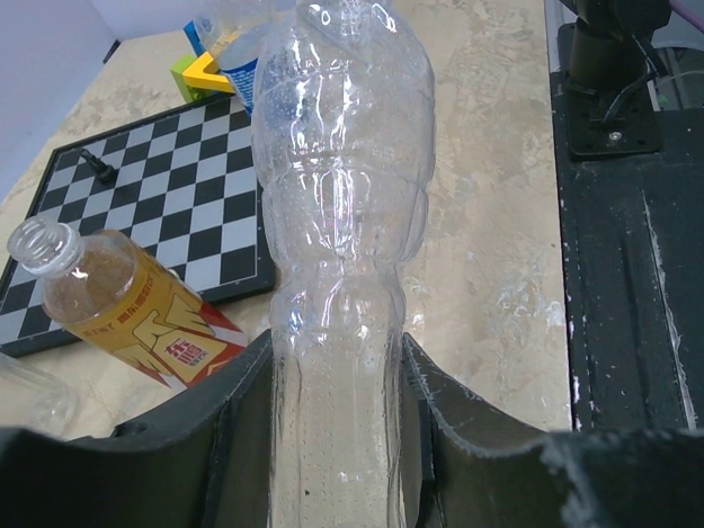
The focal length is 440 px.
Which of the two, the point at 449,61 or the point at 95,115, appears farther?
the point at 95,115

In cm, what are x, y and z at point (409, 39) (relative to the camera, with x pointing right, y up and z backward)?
(1.6, 6.4, -12.5)

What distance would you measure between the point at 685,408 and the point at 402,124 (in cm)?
26.5

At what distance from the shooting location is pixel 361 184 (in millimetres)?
108

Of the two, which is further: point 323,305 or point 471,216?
point 471,216

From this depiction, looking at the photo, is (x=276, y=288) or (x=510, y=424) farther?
(x=276, y=288)

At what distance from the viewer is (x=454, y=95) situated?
47.8cm

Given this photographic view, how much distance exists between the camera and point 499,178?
1.308 feet

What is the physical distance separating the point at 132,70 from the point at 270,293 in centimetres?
55.7

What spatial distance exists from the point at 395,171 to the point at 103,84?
31.02 inches

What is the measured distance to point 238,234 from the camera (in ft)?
1.38

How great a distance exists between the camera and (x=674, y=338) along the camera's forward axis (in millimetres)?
279

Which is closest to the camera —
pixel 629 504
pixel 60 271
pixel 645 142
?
pixel 629 504

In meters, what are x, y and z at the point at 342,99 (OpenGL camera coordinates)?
(-0.002, 0.042, -0.111)

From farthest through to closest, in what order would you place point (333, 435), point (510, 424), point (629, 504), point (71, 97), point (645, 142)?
point (71, 97) > point (645, 142) > point (333, 435) > point (510, 424) > point (629, 504)

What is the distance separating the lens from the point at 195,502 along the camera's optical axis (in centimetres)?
7.0

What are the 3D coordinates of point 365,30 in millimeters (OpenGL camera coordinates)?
(4, 64, -121)

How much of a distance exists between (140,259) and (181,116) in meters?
0.36

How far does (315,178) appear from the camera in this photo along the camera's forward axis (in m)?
0.11

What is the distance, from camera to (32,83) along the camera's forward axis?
2.237ft

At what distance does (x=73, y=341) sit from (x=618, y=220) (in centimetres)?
49.1

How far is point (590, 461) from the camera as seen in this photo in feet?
0.11

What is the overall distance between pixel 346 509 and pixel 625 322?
0.27 meters
